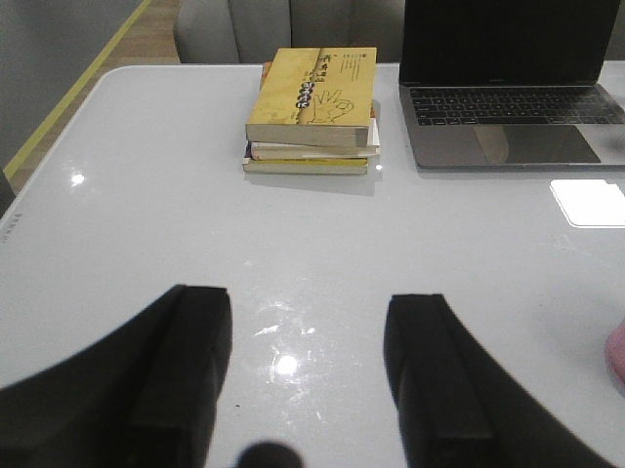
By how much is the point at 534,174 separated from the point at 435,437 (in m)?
0.571

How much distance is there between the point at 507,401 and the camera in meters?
0.078

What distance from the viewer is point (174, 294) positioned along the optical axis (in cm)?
10.7

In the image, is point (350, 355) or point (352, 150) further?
point (352, 150)

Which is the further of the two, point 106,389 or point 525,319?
point 525,319

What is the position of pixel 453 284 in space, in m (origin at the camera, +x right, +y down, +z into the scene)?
(0.134, 0.069, 0.458)

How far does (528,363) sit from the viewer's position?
0.396 m

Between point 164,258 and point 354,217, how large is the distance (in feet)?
0.671

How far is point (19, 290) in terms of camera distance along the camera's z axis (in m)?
0.462

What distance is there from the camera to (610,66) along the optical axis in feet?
2.594

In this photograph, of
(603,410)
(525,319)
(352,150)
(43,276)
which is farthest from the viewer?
(352,150)

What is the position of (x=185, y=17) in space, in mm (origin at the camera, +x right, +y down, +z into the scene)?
(-243, -371, 915)

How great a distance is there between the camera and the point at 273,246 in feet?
1.638

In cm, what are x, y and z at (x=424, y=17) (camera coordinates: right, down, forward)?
(15.7, -27.6, 68.1)

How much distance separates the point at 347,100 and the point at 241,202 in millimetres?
178

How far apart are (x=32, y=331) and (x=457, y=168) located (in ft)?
1.574

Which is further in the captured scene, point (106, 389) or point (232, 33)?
point (232, 33)

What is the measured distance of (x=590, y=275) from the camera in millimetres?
463

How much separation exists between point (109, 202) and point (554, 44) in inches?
25.38

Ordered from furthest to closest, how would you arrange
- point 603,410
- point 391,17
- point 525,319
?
point 391,17, point 525,319, point 603,410

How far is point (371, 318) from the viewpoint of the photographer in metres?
0.429

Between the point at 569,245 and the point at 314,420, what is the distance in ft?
1.038

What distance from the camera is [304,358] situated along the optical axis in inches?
15.79
